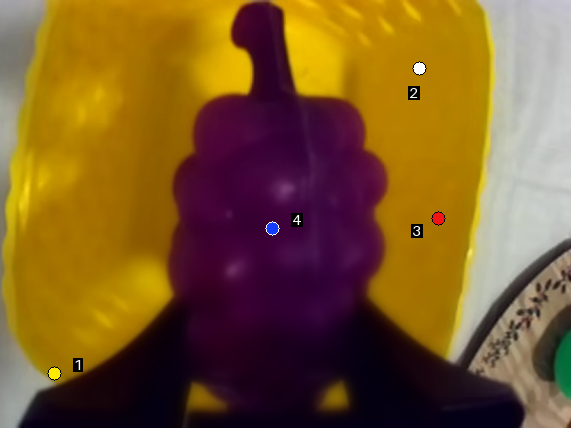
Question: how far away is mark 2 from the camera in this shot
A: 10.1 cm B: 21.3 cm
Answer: B

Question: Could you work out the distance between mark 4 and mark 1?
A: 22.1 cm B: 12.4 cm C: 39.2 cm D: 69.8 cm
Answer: B

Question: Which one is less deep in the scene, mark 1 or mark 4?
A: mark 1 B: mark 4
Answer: B

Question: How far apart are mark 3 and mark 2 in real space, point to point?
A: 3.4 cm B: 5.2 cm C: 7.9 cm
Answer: C

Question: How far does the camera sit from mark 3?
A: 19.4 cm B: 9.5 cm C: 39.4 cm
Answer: A

